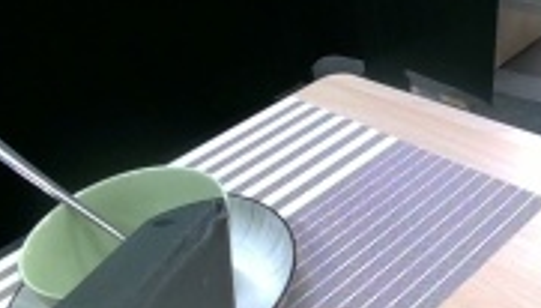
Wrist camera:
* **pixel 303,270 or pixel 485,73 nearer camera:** pixel 303,270
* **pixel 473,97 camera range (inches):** 63.1
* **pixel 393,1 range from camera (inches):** 65.3
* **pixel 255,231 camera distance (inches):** 17.9
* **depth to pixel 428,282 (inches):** 15.8
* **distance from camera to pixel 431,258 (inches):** 16.5
